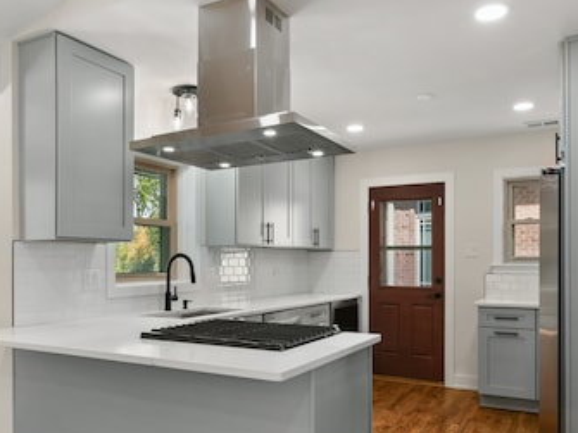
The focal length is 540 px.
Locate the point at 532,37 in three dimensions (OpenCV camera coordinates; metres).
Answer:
(1.23, -0.90, 2.83)

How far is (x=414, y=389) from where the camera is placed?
500 centimetres

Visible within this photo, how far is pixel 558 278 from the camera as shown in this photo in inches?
107

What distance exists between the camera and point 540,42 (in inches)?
114

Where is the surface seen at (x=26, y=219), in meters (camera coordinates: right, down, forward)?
(-1.34, 0.03, 2.79)

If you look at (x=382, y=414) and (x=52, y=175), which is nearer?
(x=52, y=175)

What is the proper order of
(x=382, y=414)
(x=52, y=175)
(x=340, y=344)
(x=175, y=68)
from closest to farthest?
(x=340, y=344) → (x=52, y=175) → (x=175, y=68) → (x=382, y=414)

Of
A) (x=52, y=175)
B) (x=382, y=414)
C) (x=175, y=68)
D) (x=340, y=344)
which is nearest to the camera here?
(x=340, y=344)

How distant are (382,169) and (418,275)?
3.77 feet

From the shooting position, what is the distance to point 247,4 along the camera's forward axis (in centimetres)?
242

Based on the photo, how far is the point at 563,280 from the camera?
270cm

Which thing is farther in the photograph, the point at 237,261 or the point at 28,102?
the point at 237,261

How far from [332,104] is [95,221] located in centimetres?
198

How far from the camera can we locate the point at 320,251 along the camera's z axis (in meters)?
5.84

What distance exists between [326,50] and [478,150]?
2654mm

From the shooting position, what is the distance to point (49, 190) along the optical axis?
272cm

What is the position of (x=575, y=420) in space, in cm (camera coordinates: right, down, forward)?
(144, 103, 261)

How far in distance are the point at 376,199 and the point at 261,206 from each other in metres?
1.61

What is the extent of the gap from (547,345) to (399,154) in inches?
121

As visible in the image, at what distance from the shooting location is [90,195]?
288cm

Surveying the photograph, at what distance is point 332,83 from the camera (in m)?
3.60

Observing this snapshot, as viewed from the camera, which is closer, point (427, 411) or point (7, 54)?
point (7, 54)

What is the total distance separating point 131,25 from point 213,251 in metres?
2.08
